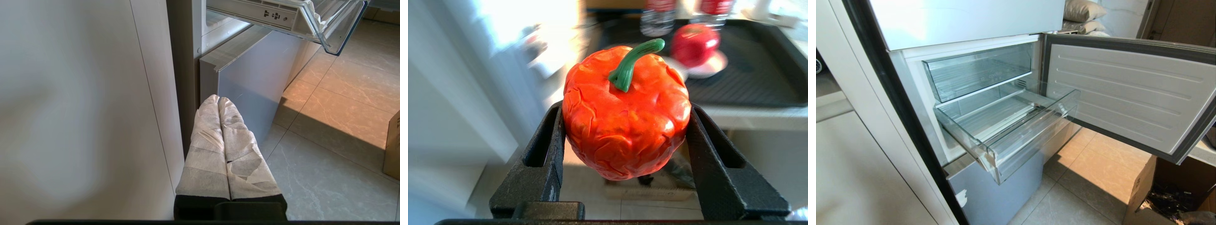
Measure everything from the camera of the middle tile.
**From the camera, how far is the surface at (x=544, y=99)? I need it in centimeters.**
39 centimeters

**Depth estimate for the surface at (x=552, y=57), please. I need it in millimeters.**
426 millimeters

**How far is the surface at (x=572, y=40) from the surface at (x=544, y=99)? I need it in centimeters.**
21 centimeters

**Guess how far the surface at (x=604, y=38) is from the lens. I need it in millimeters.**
500 millimeters

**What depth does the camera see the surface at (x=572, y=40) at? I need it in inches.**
21 inches

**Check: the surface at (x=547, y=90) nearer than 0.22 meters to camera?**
No

